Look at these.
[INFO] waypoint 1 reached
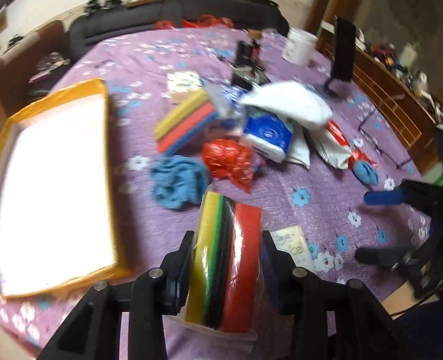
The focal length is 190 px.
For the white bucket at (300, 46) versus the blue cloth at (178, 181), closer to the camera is the blue cloth.
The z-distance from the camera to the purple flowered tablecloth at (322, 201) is twenty-two centimetres.
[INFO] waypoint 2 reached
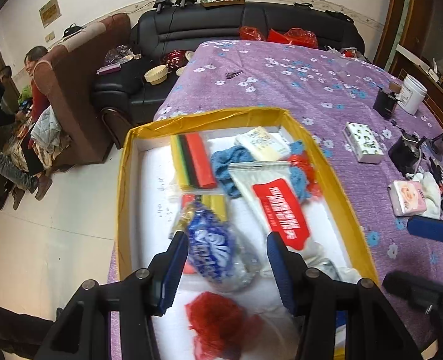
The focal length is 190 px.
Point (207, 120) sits twenty-five centimetres from the camera.
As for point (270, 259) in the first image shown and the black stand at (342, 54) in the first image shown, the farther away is the black stand at (342, 54) in the first image shown.
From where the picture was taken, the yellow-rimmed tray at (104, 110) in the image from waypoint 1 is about twenty-one centimetres away.
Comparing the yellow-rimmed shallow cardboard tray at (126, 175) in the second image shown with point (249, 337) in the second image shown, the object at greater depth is the yellow-rimmed shallow cardboard tray at (126, 175) in the second image shown.
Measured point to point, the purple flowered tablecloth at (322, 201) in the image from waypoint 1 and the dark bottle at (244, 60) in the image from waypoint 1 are thirty-four centimetres apart.
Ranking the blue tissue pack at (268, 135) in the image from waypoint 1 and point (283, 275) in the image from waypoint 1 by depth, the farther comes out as the blue tissue pack at (268, 135) in the image from waypoint 1.
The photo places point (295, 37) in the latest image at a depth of eighty-nine centimetres.
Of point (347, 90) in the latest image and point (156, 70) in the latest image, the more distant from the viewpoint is point (156, 70) in the latest image.
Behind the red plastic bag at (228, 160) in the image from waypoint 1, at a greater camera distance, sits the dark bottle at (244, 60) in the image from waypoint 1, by seventeen centimetres.
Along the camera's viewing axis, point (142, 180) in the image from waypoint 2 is twenty-three centimetres out.
